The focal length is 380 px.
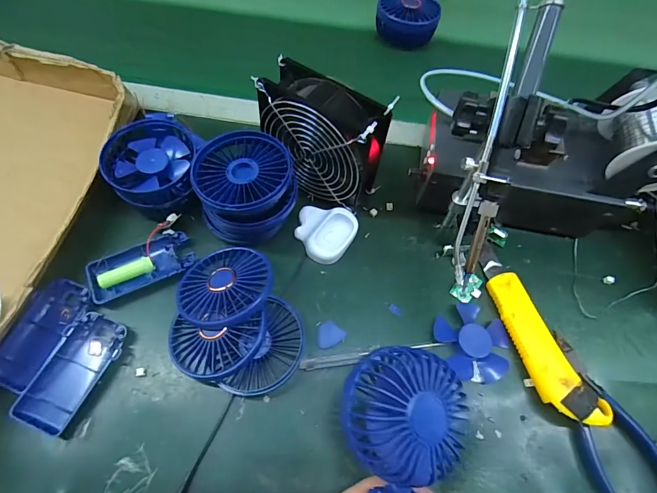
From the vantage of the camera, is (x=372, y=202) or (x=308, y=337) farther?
(x=372, y=202)

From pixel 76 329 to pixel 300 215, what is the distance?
0.23 m

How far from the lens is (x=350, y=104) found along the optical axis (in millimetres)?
336

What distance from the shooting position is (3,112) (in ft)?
1.45

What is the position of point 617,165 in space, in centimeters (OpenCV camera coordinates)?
(24.2, -6.8, 32.0)

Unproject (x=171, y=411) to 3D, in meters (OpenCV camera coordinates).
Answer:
(-0.132, 0.138, 0.320)

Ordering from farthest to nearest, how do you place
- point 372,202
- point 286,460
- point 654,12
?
point 654,12 → point 372,202 → point 286,460

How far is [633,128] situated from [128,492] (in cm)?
50.7

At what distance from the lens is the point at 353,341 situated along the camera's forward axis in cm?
35.1

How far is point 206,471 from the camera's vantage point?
0.30 m

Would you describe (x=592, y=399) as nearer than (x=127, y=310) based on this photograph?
Yes

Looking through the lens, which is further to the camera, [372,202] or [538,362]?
[372,202]

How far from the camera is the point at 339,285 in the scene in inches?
14.82

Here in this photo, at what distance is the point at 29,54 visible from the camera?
0.42 m

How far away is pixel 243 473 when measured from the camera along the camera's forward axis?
0.30 metres

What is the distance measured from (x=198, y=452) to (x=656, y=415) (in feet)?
1.31

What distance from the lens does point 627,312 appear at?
0.38 meters

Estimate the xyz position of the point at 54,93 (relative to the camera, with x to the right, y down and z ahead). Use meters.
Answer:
(-0.340, -0.190, 0.474)

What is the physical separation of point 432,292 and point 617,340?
177 mm

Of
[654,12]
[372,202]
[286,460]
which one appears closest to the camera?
[286,460]

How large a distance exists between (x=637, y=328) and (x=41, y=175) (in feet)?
2.04

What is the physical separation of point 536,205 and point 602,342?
142 millimetres

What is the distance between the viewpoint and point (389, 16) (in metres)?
0.52
